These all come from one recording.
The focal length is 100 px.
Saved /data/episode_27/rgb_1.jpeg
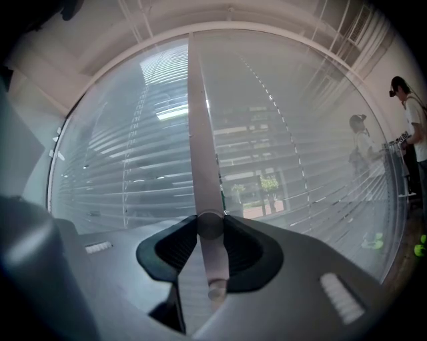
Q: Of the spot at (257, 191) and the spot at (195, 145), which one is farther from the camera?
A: It would be the spot at (257, 191).
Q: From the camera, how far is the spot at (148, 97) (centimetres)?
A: I'd estimate 21.7 cm.
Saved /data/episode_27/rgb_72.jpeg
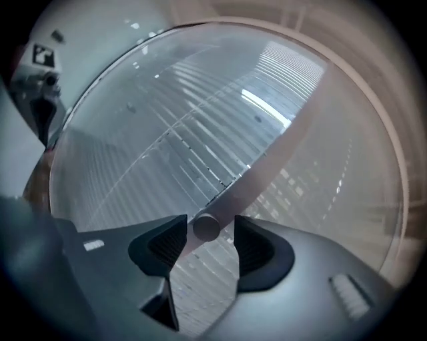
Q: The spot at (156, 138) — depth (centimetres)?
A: Roughly 18.0 cm.
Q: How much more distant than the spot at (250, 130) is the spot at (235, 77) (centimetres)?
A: My estimate is 3.6 cm.
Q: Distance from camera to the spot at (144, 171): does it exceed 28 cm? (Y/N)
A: N.
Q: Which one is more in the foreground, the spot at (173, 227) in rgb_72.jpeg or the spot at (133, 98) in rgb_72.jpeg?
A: The spot at (173, 227) in rgb_72.jpeg is the nearer one.
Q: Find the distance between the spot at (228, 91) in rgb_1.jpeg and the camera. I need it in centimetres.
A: It's about 19.5 cm away.
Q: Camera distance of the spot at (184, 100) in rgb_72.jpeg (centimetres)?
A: I'd say 19.2 cm.
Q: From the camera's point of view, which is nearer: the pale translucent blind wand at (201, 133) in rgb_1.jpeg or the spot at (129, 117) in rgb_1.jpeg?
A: The pale translucent blind wand at (201, 133) in rgb_1.jpeg is closer.
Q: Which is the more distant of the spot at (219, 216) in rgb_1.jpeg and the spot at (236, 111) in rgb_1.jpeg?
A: The more distant is the spot at (236, 111) in rgb_1.jpeg.
